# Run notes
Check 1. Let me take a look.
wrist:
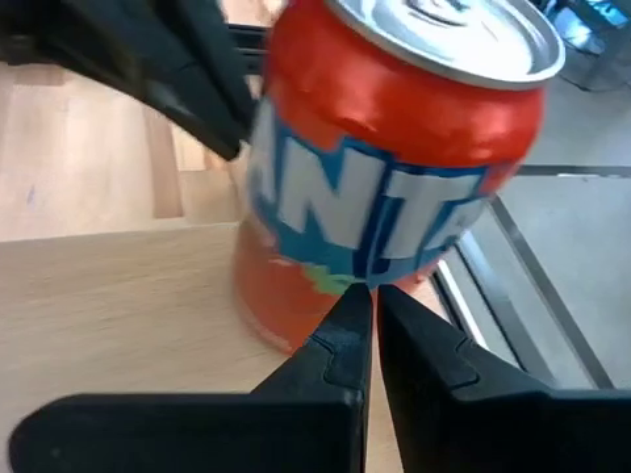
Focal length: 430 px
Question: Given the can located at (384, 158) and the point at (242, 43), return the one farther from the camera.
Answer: The point at (242, 43), I'd say.

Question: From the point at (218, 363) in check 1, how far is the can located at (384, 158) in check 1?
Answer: Around 4.1 inches, point to point.

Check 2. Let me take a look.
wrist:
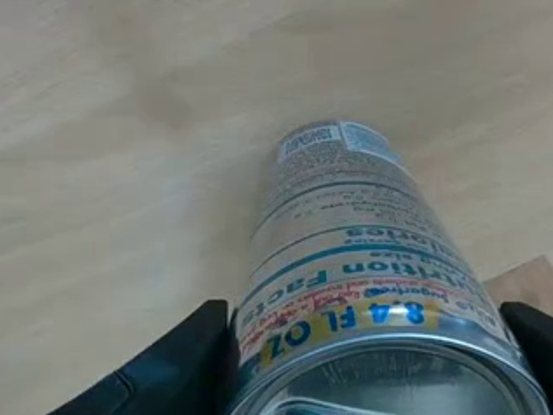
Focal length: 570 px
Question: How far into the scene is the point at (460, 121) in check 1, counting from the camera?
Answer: About 3.2 inches from the camera.

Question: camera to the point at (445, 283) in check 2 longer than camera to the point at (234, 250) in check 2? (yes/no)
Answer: No

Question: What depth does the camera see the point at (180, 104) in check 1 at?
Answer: 4.9 inches from the camera.

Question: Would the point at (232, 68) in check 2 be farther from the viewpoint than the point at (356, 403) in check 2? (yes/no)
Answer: Yes

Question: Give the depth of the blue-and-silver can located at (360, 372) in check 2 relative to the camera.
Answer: The blue-and-silver can located at (360, 372) in check 2 sits about 2.9 inches away.

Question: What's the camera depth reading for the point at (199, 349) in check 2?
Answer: I'd say 3.3 inches.

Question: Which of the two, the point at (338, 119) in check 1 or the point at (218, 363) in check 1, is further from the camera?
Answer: Probably the point at (218, 363) in check 1.

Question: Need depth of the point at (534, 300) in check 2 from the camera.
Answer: It's roughly 13.5 inches from the lens.

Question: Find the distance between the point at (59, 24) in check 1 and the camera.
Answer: 5.0 inches.

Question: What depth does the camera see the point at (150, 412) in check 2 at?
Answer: It's about 2.6 inches away.

